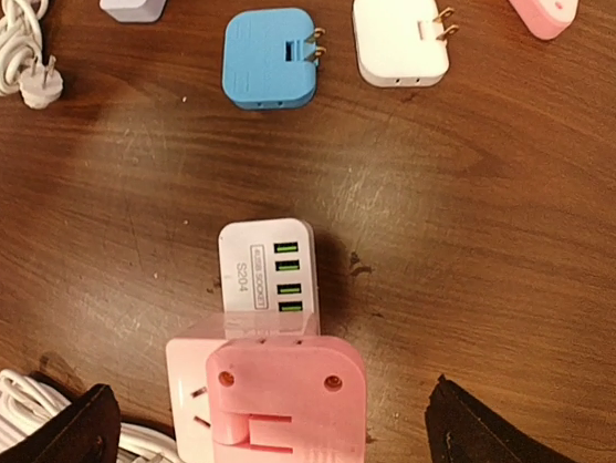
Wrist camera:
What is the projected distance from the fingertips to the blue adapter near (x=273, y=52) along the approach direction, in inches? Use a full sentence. Along the gripper's pointing direction, the blue adapter near (x=273, y=52) lies ahead of the fingertips by 6.8 inches.
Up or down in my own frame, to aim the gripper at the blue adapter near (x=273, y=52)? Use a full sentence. In the gripper's own frame, the vertical direction toward the blue adapter near (x=273, y=52) is up.
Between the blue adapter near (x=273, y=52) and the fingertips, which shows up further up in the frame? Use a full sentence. In the frame, the blue adapter near (x=273, y=52) appears further up.
